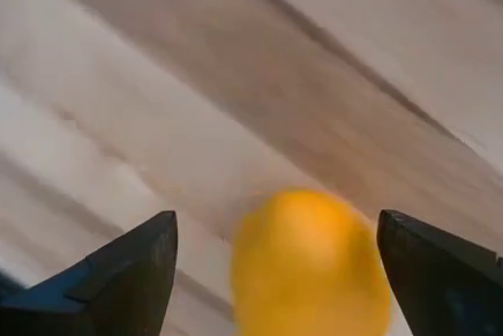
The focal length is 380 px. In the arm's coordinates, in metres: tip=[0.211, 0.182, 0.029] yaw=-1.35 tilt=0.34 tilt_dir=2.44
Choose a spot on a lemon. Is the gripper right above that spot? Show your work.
Lemon: pixel (309, 280)
Spot straight below the gripper: (305, 159)
Gap right in the picture ≈ 0.008 m
Gap up in the picture ≈ -0.023 m
Picture right, in the arm's axes = (cos(yaw), sin(yaw)) = (cos(-1.35), sin(-1.35)) = (0.219, -0.976)
Picture up, in the arm's axes = (-sin(yaw), cos(yaw)) = (0.976, 0.219)
Move = gap right · picture right + gap up · picture up = 0.008 · (0.219, -0.976) + (-0.023) · (0.976, 0.219) = (-0.021, -0.013) m
Target = tip + move = (0.211, 0.182) + (-0.021, -0.013) = (0.190, 0.169) m
Distance to move = √((-0.021)² + (-0.013)²) = 0.025 m
Lined up (within 0.02 m)? 0.025 ≥ 0.02, so no
